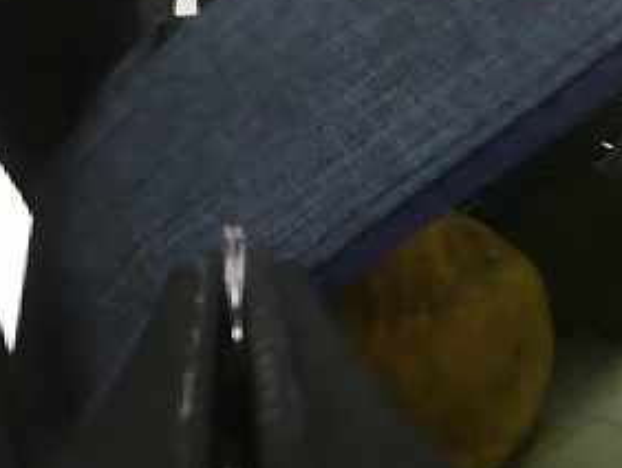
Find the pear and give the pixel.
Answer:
(448, 330)

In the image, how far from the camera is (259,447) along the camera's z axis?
8.7 cm

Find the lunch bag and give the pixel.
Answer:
(503, 102)

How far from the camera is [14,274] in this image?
404mm

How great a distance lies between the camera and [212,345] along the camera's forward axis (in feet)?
0.321

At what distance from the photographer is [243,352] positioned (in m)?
0.101

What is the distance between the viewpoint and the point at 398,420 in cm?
8.8
